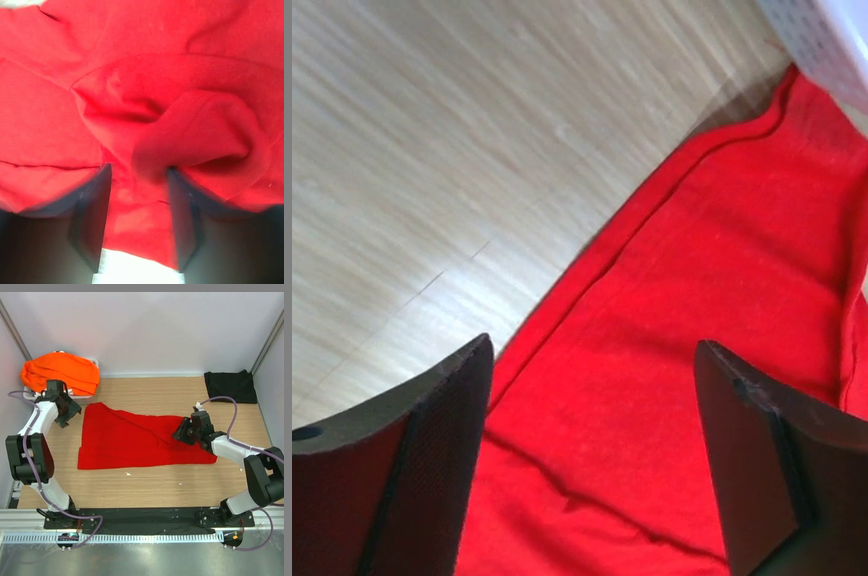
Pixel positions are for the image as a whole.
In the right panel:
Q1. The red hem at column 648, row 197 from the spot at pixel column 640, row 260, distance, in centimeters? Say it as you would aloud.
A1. Three centimetres.

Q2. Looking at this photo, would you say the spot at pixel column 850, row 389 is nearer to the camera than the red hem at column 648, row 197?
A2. No.

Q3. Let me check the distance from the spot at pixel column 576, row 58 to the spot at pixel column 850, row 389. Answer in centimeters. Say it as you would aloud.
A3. Twenty-six centimetres.

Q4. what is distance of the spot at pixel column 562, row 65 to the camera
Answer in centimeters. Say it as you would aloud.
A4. Twenty centimetres.

